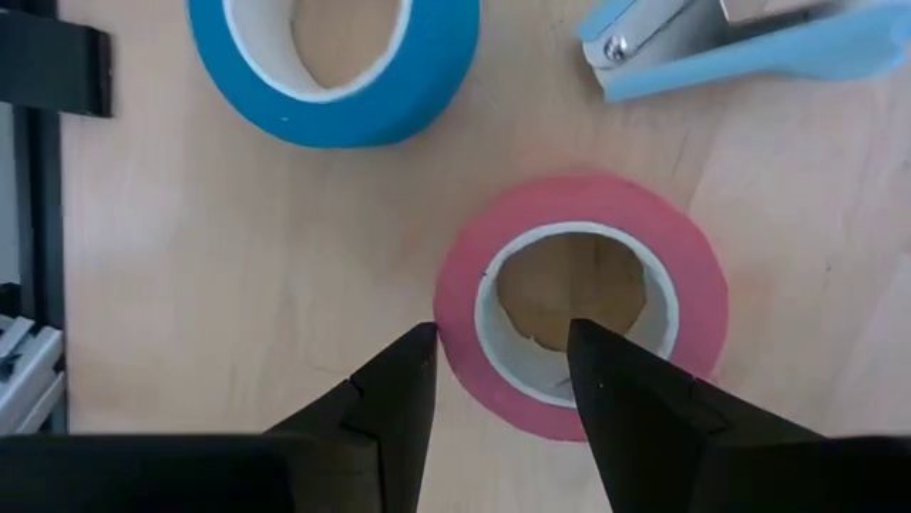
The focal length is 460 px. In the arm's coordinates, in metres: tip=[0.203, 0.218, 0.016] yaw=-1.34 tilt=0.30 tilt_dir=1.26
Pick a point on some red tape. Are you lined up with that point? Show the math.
Red tape: at (582, 305)
Going straight down, the gripper lands at: (501, 337)
Offset right in the image: about 0.018 m
Offset up in the image: about 0.004 m
Image right, in the arm's axes = (cos(yaw), sin(yaw)) = (cos(-1.34), sin(-1.34)) = (0.229, -0.973)
Image up, in the arm's axes = (-sin(yaw), cos(yaw)) = (0.973, 0.229)
Move = offset right * image right + offset up * image up = 0.018 * (0.229, -0.973) + 0.004 * (0.973, 0.229) = (0.008, -0.017) m
New position = tip + move = (0.203, 0.218) + (0.008, -0.017) = (0.211, 0.201) m
Length of the move = sqrt(0.008^2 + (-0.017)^2) = 0.019 m
Lined up (within 0.02 m)? 0.019 < 0.02, so yes
